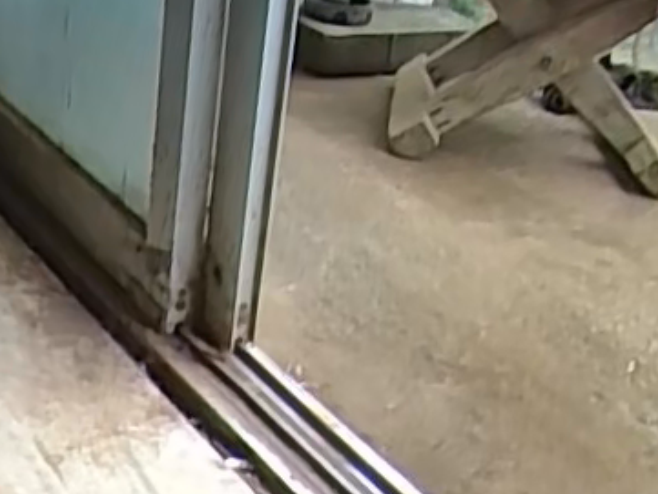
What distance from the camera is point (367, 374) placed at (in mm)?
846

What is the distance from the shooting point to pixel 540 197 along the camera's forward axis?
107.6 centimetres

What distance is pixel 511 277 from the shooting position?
0.901 m

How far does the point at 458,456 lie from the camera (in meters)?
0.774

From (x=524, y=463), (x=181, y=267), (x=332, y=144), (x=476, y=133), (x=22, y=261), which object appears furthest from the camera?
(x=476, y=133)

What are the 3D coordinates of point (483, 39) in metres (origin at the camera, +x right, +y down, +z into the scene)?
(0.169, -0.227, 1.229)

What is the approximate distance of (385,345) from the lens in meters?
0.872

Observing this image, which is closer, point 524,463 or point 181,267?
point 524,463

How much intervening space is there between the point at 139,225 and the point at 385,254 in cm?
21.1

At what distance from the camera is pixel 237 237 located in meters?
0.823

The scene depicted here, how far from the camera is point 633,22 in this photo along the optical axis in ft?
3.477

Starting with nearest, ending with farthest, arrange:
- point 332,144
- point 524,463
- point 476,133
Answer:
point 524,463
point 332,144
point 476,133

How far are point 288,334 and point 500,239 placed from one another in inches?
8.26

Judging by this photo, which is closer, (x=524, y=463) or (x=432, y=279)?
(x=524, y=463)

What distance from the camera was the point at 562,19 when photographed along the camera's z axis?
42.68 inches

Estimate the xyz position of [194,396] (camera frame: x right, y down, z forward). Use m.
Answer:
(-0.098, 0.109, 0.803)

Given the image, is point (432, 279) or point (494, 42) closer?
point (432, 279)

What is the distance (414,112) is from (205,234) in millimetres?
383

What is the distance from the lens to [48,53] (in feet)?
5.056

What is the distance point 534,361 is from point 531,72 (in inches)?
14.55

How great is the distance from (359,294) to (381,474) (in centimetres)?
21.2

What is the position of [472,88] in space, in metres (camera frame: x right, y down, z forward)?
(0.142, -0.156, 1.107)

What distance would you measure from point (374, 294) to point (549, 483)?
0.236m
